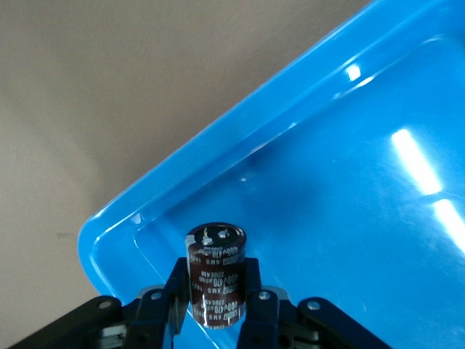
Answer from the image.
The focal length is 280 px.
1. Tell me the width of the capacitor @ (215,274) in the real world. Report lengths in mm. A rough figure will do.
27 mm.
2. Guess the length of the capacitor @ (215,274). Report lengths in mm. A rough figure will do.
52 mm.
